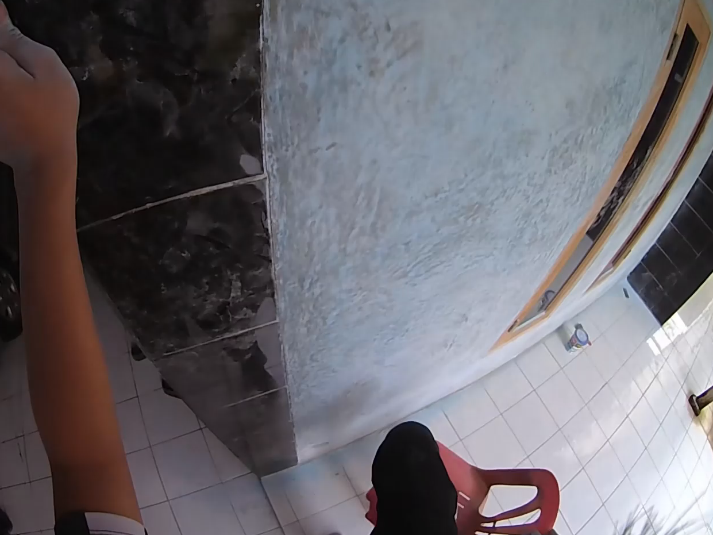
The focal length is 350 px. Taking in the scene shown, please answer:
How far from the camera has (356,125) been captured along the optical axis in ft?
1.074

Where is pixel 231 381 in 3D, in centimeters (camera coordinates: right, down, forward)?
(-21.9, 19.9, 57.2)

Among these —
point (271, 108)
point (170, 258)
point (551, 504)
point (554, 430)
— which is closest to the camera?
point (271, 108)

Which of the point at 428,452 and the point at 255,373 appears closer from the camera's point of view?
the point at 255,373

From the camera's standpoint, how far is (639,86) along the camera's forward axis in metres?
0.491

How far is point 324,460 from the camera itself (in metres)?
1.557

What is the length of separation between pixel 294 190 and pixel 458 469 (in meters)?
1.171

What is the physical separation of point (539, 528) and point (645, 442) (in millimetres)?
1902

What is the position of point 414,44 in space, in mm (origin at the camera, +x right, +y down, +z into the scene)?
(56, -211, 282)

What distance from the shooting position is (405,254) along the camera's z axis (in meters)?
0.542

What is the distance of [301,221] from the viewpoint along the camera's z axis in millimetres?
389

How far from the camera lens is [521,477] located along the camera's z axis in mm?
806

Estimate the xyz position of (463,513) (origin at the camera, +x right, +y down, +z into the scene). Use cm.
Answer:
(39.1, 85.2, 97.9)

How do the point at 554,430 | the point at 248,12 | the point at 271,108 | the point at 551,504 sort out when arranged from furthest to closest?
the point at 554,430 → the point at 551,504 → the point at 271,108 → the point at 248,12

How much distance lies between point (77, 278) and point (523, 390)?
85.20 inches

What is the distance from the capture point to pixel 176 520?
120.8cm

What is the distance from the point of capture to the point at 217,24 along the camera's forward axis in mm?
196

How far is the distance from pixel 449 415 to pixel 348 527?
0.779 meters

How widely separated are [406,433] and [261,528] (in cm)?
111.3

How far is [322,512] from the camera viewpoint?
4.320ft

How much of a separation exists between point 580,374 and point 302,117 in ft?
7.869

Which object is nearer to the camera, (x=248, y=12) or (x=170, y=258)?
(x=248, y=12)
